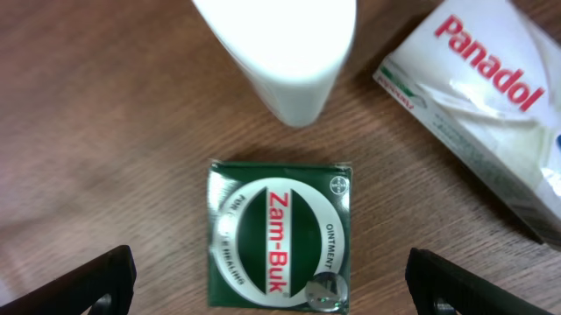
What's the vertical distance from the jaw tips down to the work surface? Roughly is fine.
~2 in
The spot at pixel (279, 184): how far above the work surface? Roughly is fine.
~1 in
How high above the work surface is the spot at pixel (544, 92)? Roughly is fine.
~1 in
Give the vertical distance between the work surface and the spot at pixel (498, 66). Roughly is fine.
~1 in
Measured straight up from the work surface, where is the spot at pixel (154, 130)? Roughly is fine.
~0 in
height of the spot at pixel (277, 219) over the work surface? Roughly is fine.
~1 in
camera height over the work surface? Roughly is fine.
~6 in
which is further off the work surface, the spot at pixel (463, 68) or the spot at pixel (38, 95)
the spot at pixel (463, 68)
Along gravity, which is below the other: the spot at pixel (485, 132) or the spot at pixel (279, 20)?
the spot at pixel (485, 132)
